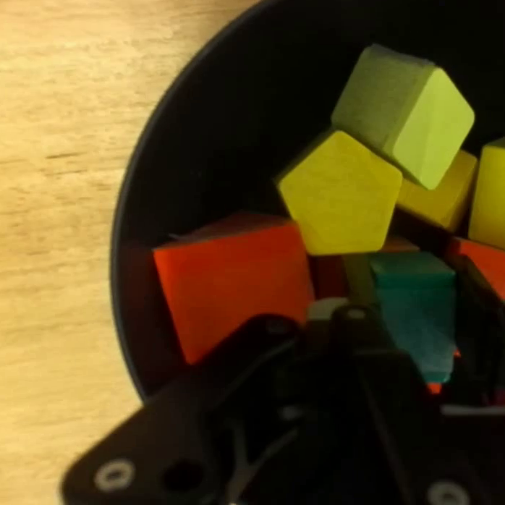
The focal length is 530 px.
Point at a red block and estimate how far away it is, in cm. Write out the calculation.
Position in the image: (232, 270)
Edges: (168, 306), (306, 255)
Size in pixels = √((306 − 168)² + (306 − 255)²) = 147 px
True size ≈ 4.5 cm
Depth = focal length × true size ÷ size in pixels = 530 × 4.5 ÷ 147 = 16.2 cm
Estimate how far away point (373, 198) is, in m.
0.167
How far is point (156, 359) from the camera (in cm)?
15.4
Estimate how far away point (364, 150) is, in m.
0.163
